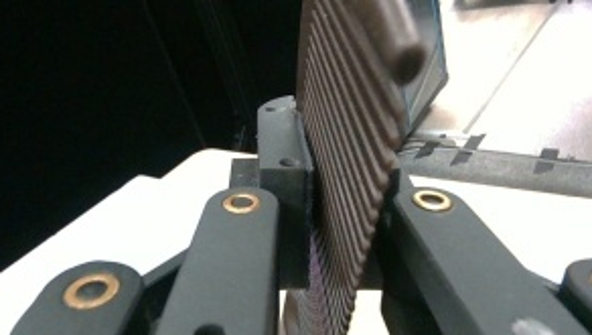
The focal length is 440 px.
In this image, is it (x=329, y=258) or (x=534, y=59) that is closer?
(x=329, y=258)

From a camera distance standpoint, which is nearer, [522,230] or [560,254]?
[560,254]

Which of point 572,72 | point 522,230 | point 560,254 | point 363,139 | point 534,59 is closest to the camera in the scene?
point 363,139

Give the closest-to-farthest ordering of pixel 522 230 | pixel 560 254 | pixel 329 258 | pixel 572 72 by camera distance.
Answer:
pixel 329 258 < pixel 560 254 < pixel 522 230 < pixel 572 72

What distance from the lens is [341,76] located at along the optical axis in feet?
0.25

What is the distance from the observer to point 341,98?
7.7cm

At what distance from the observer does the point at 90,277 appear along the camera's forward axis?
6.1 centimetres

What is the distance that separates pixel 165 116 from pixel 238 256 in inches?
53.22

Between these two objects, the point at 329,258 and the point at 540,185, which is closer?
the point at 329,258

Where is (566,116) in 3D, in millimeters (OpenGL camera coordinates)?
(1006, 190, -1662)

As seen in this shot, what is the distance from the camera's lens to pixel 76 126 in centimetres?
114.7

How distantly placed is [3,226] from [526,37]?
253.1cm

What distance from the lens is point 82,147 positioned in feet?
3.84

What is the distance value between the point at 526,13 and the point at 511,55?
70.3 cm

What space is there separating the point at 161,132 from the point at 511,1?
272.8 centimetres

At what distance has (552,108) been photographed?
173.8cm

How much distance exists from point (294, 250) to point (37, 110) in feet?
3.87

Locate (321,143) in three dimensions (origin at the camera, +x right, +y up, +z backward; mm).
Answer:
(5, 5, -91)

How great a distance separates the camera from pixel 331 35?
0.08 metres

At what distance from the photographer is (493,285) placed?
59 millimetres

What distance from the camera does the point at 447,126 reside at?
182.8 centimetres

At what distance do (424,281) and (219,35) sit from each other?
1361mm

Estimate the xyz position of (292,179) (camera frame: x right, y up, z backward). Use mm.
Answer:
(-1, -2, -92)
